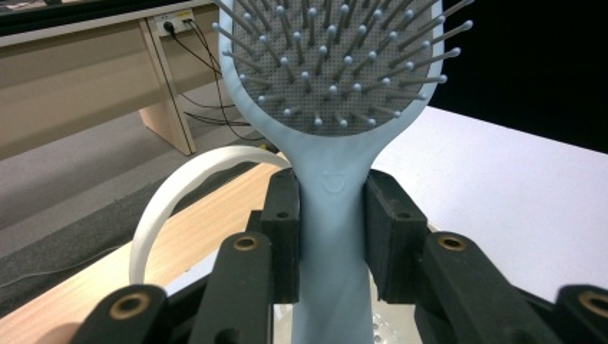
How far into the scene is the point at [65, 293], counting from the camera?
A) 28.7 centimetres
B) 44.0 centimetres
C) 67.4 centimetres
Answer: A
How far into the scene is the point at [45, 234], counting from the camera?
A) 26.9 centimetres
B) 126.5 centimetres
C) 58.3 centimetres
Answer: B
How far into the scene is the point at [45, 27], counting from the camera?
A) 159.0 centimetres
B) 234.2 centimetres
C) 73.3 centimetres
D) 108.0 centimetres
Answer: C
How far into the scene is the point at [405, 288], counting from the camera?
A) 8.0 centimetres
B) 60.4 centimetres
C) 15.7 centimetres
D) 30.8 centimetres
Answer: A
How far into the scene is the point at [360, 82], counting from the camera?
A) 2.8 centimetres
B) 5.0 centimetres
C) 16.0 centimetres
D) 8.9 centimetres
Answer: D
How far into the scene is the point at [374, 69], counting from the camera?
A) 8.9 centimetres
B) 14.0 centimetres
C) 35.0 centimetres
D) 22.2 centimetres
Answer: A
